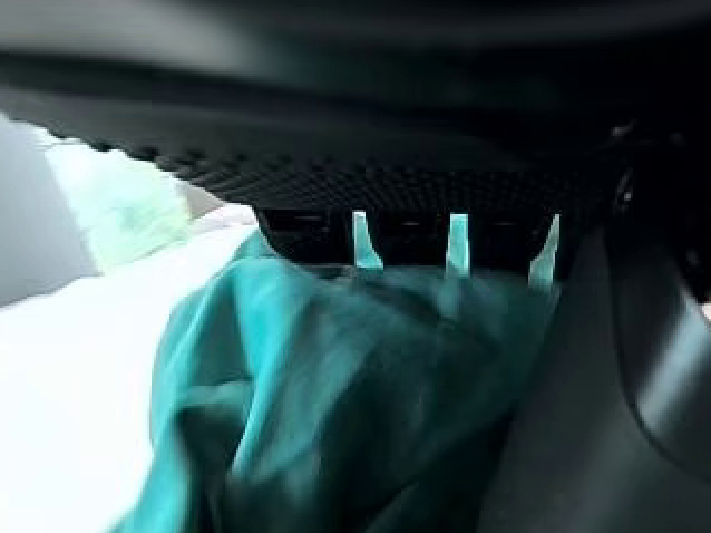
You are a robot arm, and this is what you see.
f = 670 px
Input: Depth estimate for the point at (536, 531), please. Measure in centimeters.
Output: 6.1
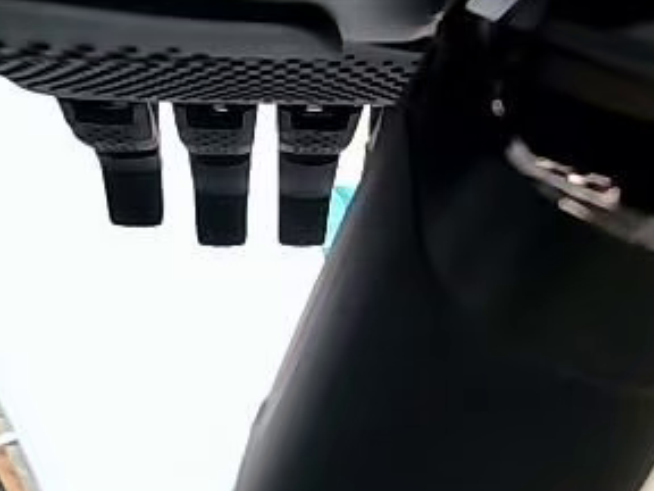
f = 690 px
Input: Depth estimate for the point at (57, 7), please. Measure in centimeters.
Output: 5.8
